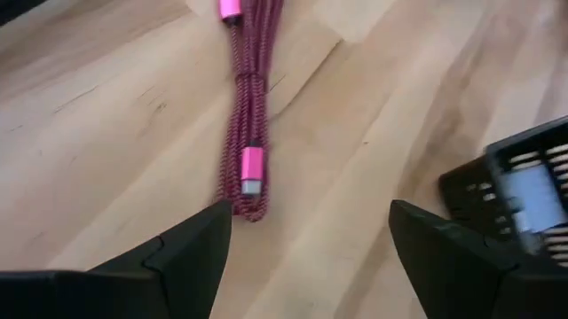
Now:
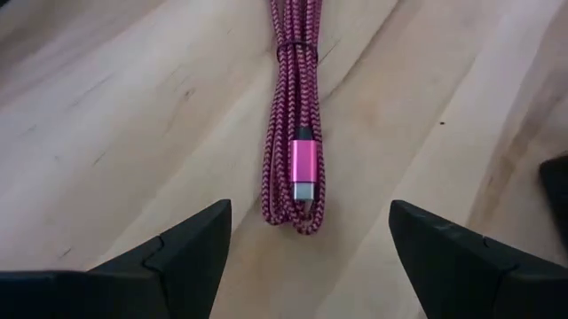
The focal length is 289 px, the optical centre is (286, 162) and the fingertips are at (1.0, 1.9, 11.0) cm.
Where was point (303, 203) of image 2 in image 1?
[252, 198]
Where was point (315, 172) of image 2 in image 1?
[262, 173]
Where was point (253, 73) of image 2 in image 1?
[214, 96]
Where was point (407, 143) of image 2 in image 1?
[338, 157]
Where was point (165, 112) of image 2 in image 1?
[140, 121]
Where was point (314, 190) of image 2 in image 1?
[261, 187]
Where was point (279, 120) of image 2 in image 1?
[234, 132]
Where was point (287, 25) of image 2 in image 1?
[245, 59]
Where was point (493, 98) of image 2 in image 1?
[405, 127]
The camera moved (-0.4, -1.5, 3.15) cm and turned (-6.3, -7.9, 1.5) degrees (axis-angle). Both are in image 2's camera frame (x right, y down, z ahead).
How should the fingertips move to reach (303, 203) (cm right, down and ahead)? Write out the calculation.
Match in image 1: (252, 198)
Lens distortion: small
Without the rotation = (252, 198) rotated by (6.3, 7.9, -1.5) degrees = (293, 166)
Shift in y = 166 - 203 = -37 px
Pixels from centre = 166 - 162 = 4 px
Depth = (focal length × move down - pixels from centre × move ahead) / shift = (289 × (-1.5) - 4 × 3.15) / (-37) = (-433.5 - 12.6) / (-37) = -446.1 / (-37) = 12.1 cm
Right of the camera = (x - centre x) × depth / focal length = (303 - 286) × 12.1 / 289 = 0.7 cm
Down from the camera = (y - centre y) × depth / focal length = (203 - 162) × 12.1 / 289 = 1.7 cm
From the fingertips = (right, down, depth) - fingertips = (0.7, 1.7, 12.1) - (1.0, 1.9, 11.0) = (-0.3, -0.2, 1.1) cm
Between the fingers? maybe
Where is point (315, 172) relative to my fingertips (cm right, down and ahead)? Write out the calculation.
Match in image 1: (262, 173)
Lens distortion: small
Without the rotation = (262, 173) rotated by (6.3, 7.9, -1.5) degrees = (302, 141)
Shift in y = 141 - 172 = -31 px
Pixels from centre = 141 - 162 = -21 px
Depth = (focal length × move down - pixels from centre × move ahead) / shift = (289 × (-1.5) - (-21) × 3.15) / (-31) = (-433.5 - (-66.15)) / (-31) = -367.35 / (-31) = 11.9 cm
Right of the camera = (x - centre x) × depth / focal length = (315 - 286) × 11.9 / 289 = 1.2 cm
Down from the camera = (y - centre y) × depth / focal length = (172 - 162) × 11.9 / 289 = 0.4 cm
From the fingertips = (right, down, depth) - fingertips = (1.2, 0.4, 11.9) - (1.0, 1.9, 11.0) = (0.2, -1.5, 0.9) cm
Between the fingers? maybe
